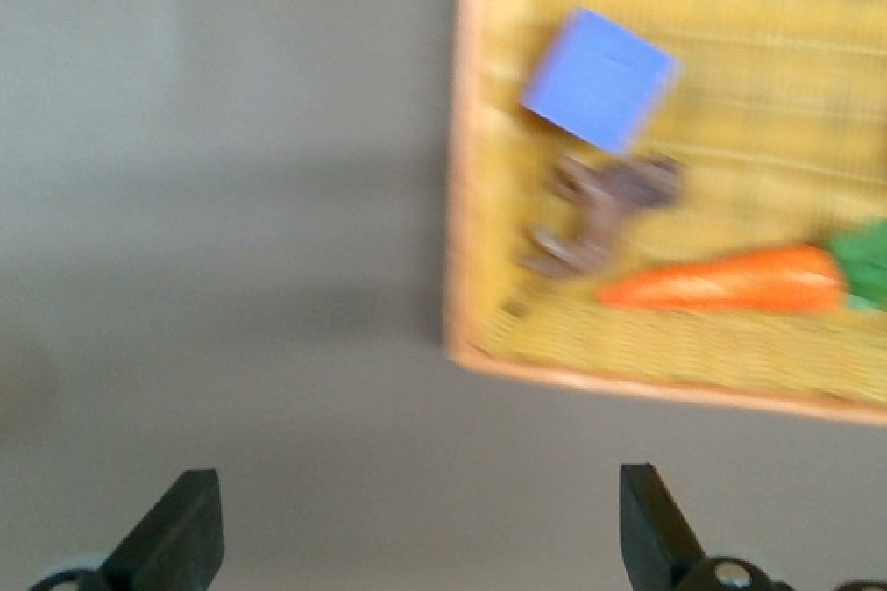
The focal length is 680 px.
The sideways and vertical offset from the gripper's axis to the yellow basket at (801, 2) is 0.218 m right and 0.169 m up.
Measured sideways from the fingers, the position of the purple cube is 0.085 m right.
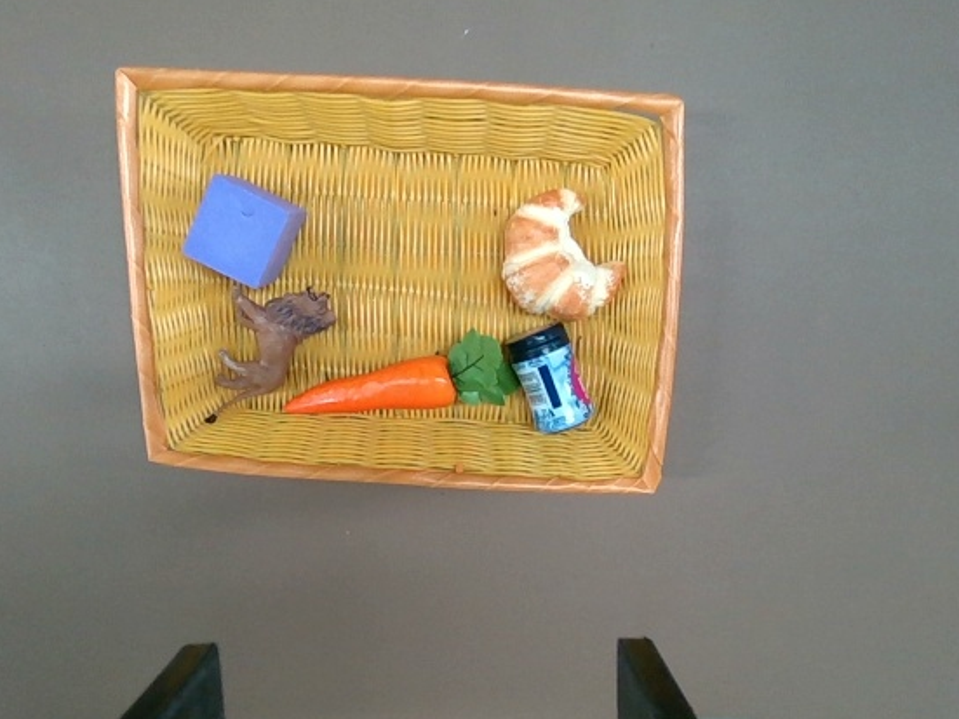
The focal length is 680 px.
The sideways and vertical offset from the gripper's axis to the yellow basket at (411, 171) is 0.029 m left and 0.199 m up.
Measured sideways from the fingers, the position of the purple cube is 0.144 m left.
